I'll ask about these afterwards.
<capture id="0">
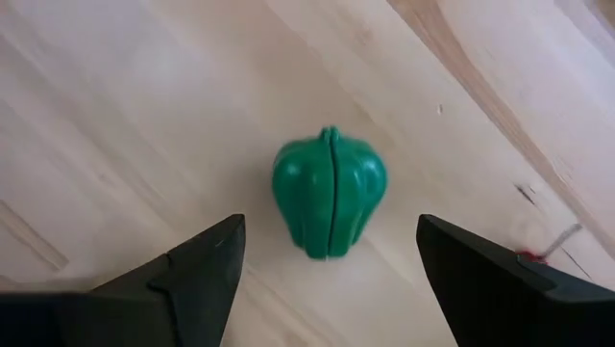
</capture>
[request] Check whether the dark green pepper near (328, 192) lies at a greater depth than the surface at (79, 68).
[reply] no
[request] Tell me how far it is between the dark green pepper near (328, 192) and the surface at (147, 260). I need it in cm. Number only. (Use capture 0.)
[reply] 11.2
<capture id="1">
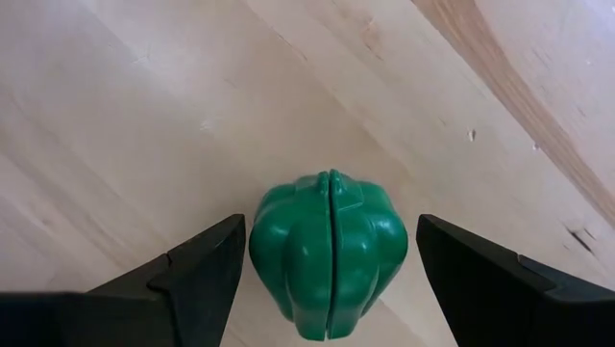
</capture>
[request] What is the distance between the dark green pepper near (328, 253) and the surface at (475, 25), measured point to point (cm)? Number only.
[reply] 10.1
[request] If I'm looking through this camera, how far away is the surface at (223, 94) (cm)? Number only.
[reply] 12.2
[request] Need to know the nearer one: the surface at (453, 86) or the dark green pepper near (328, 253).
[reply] dark green pepper near (328, 253)
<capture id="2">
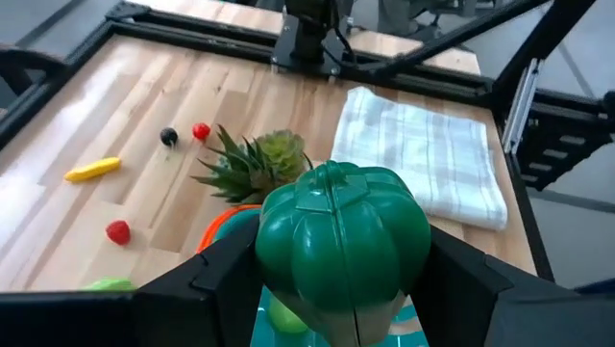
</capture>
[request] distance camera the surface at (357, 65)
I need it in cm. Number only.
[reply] 58.3
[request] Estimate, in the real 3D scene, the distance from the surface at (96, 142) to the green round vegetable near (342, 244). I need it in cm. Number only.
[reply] 48.5
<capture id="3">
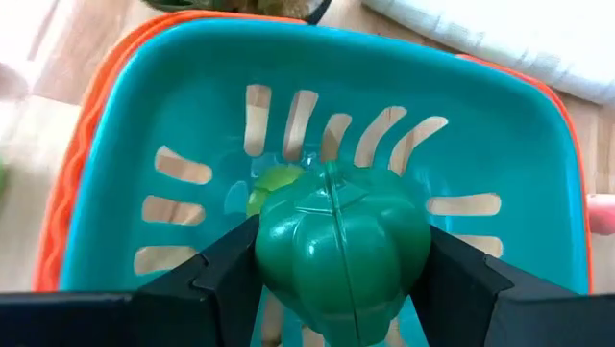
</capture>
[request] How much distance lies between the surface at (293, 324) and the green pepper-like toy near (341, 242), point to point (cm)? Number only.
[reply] 14.9
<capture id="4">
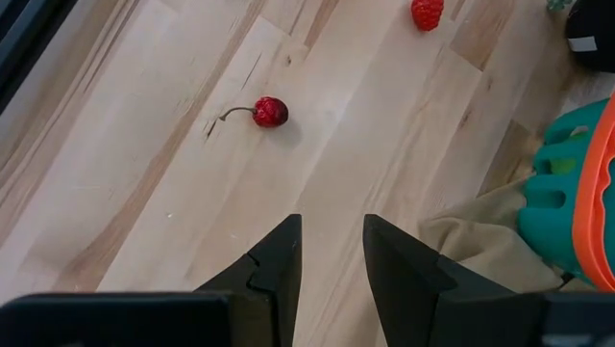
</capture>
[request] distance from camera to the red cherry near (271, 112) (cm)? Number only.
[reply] 20.5
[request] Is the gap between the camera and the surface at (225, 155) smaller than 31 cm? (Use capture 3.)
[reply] yes
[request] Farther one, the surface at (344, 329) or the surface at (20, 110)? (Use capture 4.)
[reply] surface at (344, 329)
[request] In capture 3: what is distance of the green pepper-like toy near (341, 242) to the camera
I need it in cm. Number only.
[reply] 7.2
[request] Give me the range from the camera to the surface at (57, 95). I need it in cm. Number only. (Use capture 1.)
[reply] 12.3
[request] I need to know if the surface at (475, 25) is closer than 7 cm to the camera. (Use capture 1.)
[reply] no
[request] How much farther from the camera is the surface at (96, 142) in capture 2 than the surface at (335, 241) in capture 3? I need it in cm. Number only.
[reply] 36.7
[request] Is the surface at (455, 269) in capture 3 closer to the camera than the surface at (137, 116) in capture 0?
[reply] yes
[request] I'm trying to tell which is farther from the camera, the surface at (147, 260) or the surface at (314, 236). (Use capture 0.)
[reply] surface at (147, 260)
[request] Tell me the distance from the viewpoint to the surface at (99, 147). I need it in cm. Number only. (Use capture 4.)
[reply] 19.3
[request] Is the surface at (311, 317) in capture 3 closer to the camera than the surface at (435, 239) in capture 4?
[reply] yes
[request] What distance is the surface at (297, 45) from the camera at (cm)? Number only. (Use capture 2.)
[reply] 55.9
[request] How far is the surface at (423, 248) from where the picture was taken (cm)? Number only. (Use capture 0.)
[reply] 10.3
